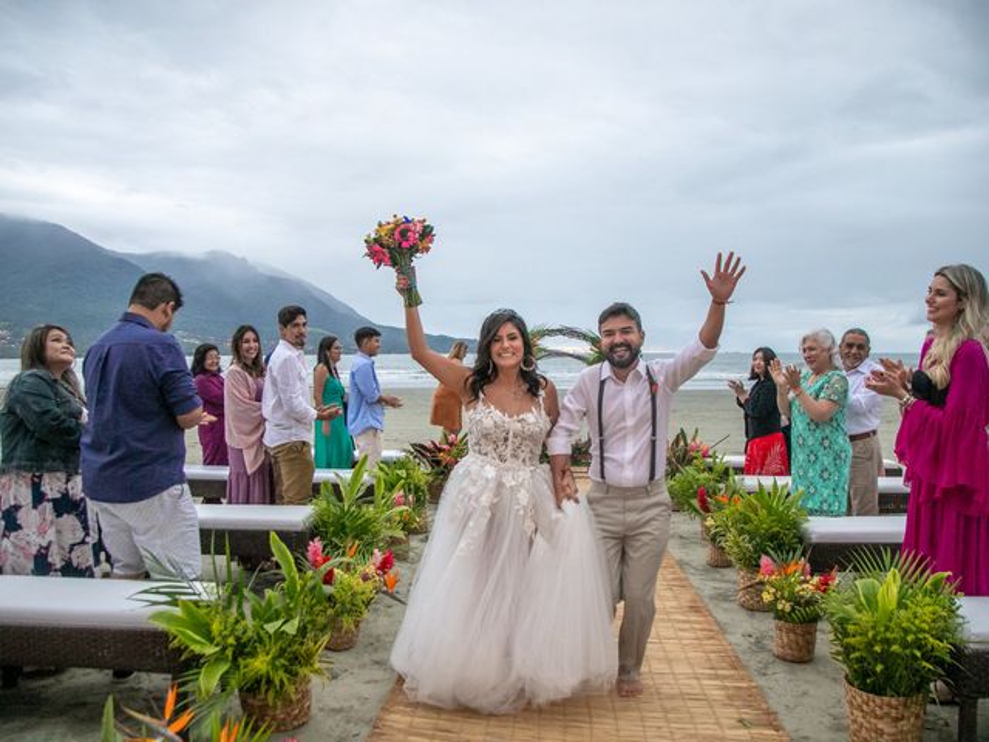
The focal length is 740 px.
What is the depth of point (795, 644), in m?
4.441
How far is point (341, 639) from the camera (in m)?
4.613
